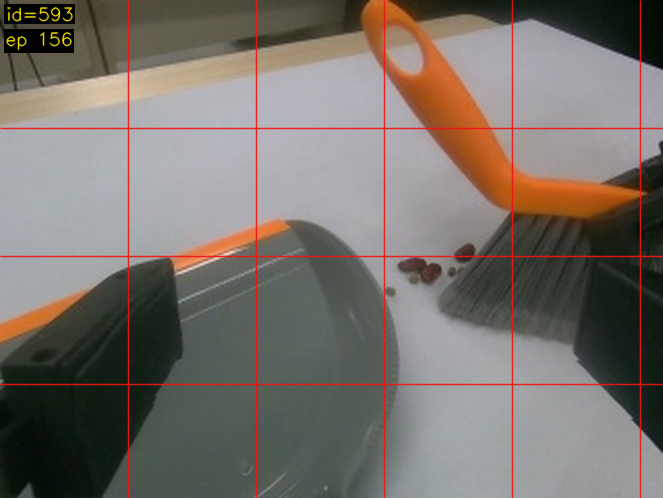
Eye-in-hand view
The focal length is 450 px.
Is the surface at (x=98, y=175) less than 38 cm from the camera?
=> Yes.
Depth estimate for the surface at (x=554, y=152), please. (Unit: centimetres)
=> 36.3 cm.
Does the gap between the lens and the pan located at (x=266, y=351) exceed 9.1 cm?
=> Yes.
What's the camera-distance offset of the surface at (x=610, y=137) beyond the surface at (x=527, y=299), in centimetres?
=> 15.7 cm.
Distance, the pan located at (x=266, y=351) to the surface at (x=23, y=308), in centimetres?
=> 11.7 cm.
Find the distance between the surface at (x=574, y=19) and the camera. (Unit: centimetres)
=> 83.4 cm.
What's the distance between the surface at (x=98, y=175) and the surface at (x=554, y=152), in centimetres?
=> 34.0 cm.
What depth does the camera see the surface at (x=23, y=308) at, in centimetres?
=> 21.0 cm.
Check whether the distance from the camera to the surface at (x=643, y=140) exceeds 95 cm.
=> No.
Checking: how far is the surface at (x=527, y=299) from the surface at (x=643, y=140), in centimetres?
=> 26.5 cm.
